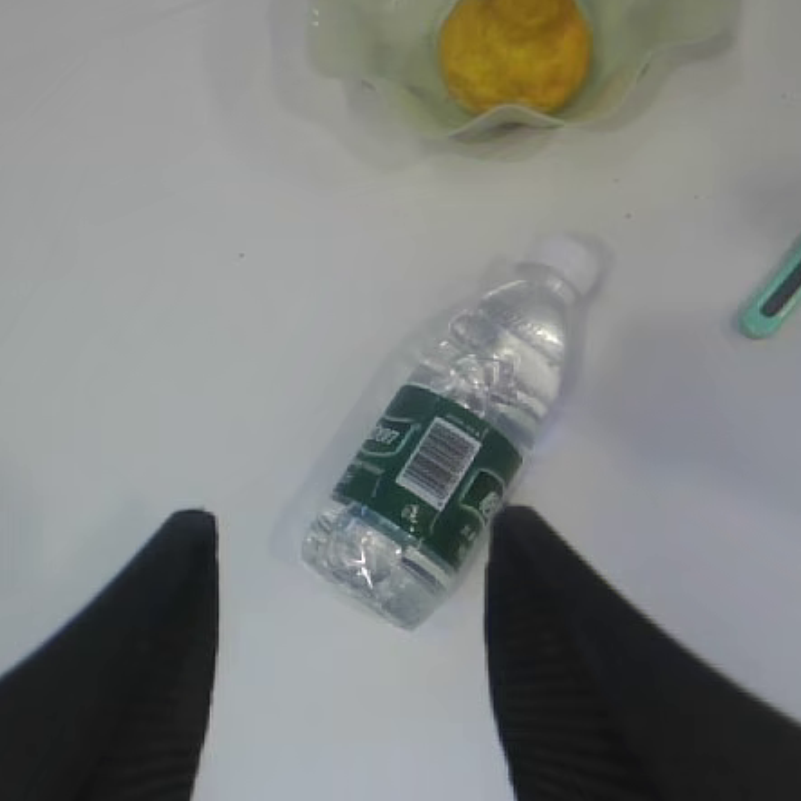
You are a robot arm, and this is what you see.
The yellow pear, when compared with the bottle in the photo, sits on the right.
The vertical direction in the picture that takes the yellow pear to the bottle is down.
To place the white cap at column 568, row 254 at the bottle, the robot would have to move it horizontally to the left in the image.
